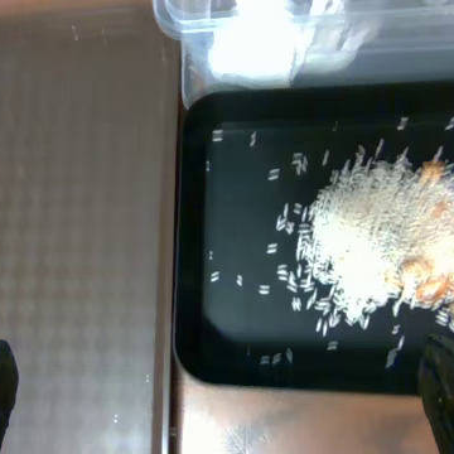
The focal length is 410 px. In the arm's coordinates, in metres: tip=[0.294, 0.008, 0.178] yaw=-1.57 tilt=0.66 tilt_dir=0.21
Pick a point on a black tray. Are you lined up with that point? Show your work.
Black tray: pixel (240, 325)
Going straight down, the gripper lands at: (253, 335)
Offset right in the picture ~ -0.009 m
Offset up in the picture ~ 0.006 m
Picture right, in the arm's axes = (cos(yaw), sin(yaw)) = (cos(-1.57), sin(-1.57)) = (0.001, -1.000)
Picture up, in the arm's axes = (-sin(yaw), cos(yaw)) = (1.000, 0.001)
Move = offset right * picture right + offset up * picture up = -0.009 * (0.001, -1.000) + 0.006 * (1.000, 0.001) = (0.006, 0.009) m
Target = tip + move = (0.294, 0.008) + (0.006, 0.009) = (0.300, 0.017) m
Distance to move = sqrt(0.006**2 + 0.009**2) = 0.011 m
Lined up (within 0.02 m)? 0.011 < 0.02, so yes
